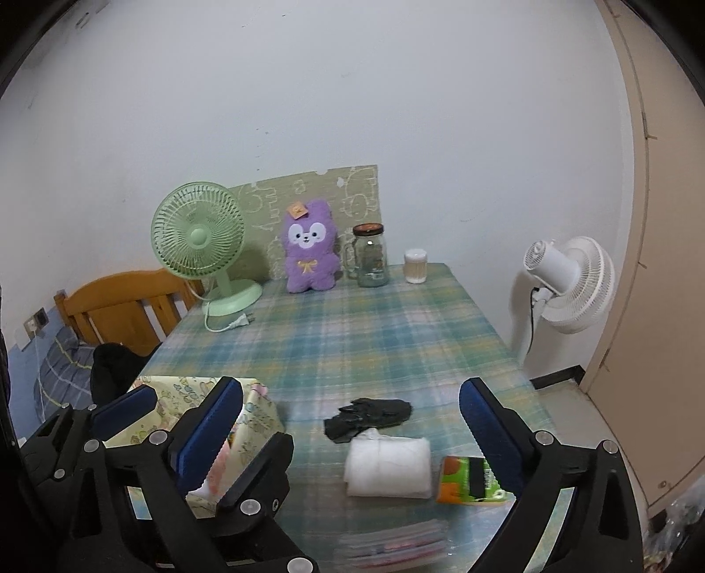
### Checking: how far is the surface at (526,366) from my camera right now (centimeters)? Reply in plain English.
In this image, the depth of the surface at (526,366) is roughly 100.4 cm.

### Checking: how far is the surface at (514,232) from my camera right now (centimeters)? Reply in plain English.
In this image, the depth of the surface at (514,232) is roughly 69.9 cm.

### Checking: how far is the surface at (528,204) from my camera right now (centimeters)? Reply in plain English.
In this image, the depth of the surface at (528,204) is roughly 65.4 cm.

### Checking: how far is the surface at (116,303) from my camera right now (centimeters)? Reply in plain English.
In this image, the depth of the surface at (116,303) is roughly 75.0 cm.

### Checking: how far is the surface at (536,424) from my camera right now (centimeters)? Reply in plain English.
In this image, the depth of the surface at (536,424) is roughly 26.5 cm.

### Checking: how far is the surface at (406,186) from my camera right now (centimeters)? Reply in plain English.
In this image, the depth of the surface at (406,186) is roughly 64.6 cm.

